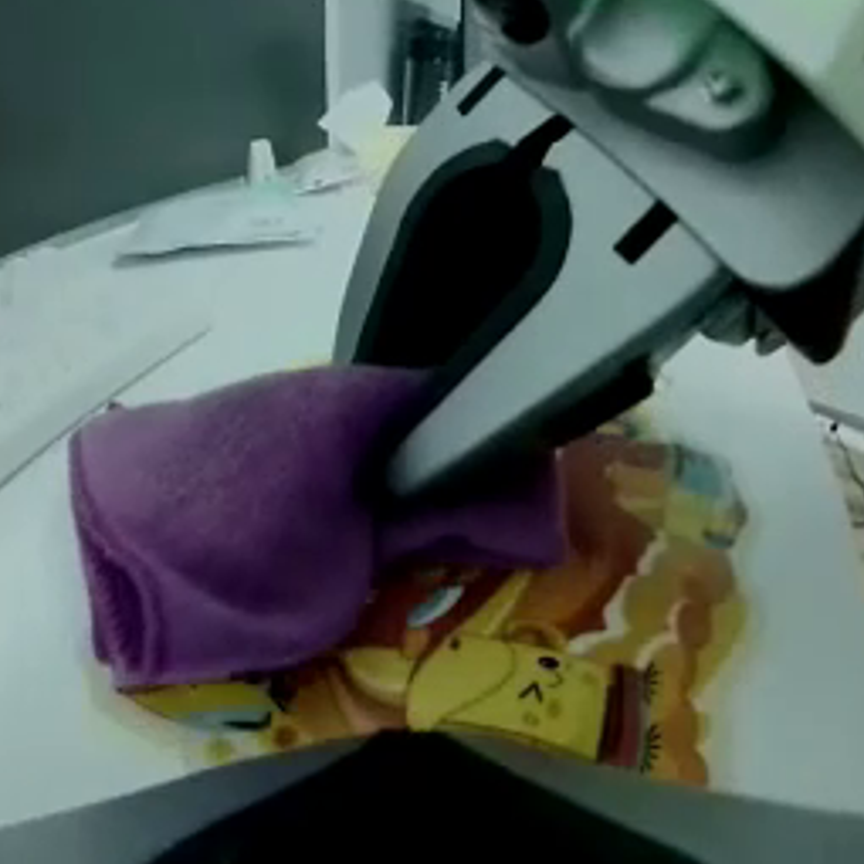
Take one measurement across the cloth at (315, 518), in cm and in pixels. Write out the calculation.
Actual size: about 7.3 cm
Opposite edges: (284, 373), (342, 638)
Apparent size = sqrt((342 - 284)^2 + (638 - 373)^2) = 271 px
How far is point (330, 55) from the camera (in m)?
0.634
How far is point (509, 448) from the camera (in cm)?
12.0
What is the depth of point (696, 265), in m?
0.079
